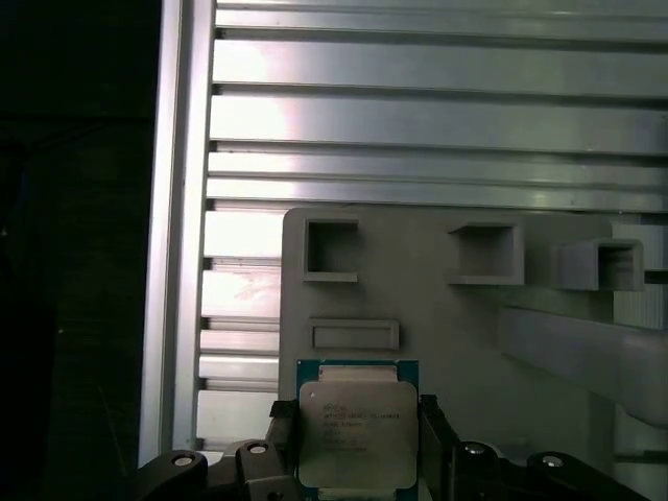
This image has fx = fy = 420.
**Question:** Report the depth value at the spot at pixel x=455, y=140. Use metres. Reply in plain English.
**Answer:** The z-distance from the camera to the spot at pixel x=455, y=140 is 0.282 metres.

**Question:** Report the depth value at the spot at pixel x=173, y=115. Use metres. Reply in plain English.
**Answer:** The z-distance from the camera to the spot at pixel x=173, y=115 is 0.281 metres.

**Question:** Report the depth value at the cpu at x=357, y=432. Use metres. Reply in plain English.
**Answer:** The z-distance from the camera to the cpu at x=357, y=432 is 0.148 metres.

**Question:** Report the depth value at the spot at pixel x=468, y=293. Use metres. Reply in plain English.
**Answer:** The z-distance from the camera to the spot at pixel x=468, y=293 is 0.270 metres.

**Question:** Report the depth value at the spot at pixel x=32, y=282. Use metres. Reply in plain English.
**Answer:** The z-distance from the camera to the spot at pixel x=32, y=282 is 1.112 metres.

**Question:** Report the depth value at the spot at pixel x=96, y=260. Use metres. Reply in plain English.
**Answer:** The z-distance from the camera to the spot at pixel x=96, y=260 is 1.114 metres.

